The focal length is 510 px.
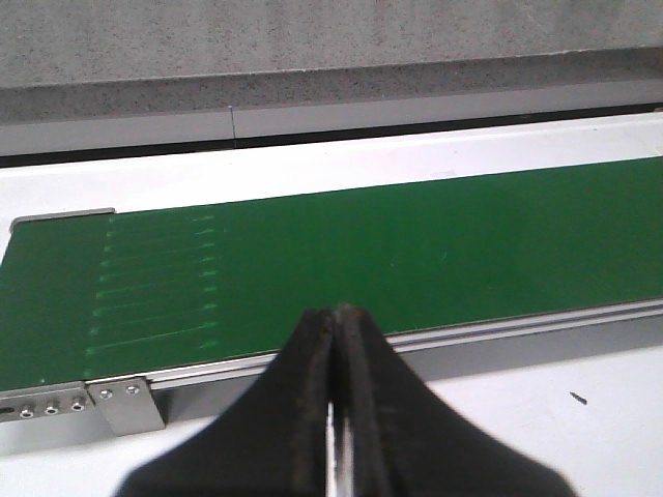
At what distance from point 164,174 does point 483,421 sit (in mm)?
398

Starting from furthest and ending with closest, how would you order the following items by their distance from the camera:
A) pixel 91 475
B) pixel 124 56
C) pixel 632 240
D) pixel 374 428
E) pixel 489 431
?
pixel 124 56, pixel 632 240, pixel 489 431, pixel 91 475, pixel 374 428

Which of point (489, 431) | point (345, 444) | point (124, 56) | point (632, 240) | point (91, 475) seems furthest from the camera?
point (124, 56)

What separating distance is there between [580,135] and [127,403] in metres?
0.57

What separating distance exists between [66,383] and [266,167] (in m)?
0.32

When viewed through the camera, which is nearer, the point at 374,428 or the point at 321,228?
the point at 374,428

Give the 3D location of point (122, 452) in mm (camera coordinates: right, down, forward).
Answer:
(-141, 153, 345)

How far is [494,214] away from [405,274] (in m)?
0.10

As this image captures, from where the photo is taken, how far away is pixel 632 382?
390mm

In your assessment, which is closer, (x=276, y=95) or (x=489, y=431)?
(x=489, y=431)

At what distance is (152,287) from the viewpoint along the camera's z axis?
360mm

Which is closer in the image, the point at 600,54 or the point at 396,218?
the point at 396,218

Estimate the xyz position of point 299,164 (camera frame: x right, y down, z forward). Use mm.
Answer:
(-37, -69, 574)

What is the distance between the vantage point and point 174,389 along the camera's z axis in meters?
0.38

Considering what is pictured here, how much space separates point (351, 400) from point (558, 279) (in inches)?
12.97

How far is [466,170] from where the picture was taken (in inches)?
22.44

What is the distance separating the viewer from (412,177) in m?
0.56

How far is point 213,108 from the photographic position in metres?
0.55

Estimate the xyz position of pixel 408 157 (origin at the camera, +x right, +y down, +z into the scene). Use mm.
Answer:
(88, -78, 585)

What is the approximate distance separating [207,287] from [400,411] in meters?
0.30

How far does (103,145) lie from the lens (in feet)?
1.86

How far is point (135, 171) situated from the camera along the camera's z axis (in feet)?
1.82

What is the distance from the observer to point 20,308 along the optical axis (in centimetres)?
34.6
